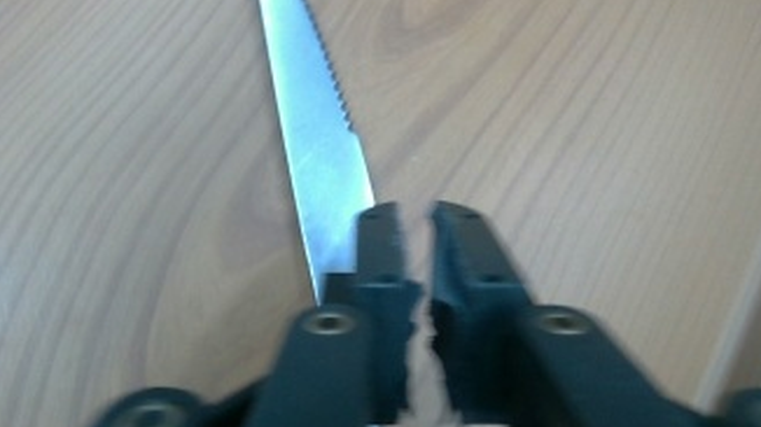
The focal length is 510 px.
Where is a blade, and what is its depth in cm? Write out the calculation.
Position in the image: (330, 180)
Endpoints: (285, 144), (352, 130)
Span in pixels = sqrt((352 - 285)^2 + (144 - 130)^2) = 68 px
Actual span: about 1.9 cm
Distance from the camera = focal length * actual span / span in pixels = 510 * 1.9 / 68 = 14.2 cm
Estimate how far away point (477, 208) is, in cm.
14.9
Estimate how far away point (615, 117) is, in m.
0.160
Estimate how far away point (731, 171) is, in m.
0.165
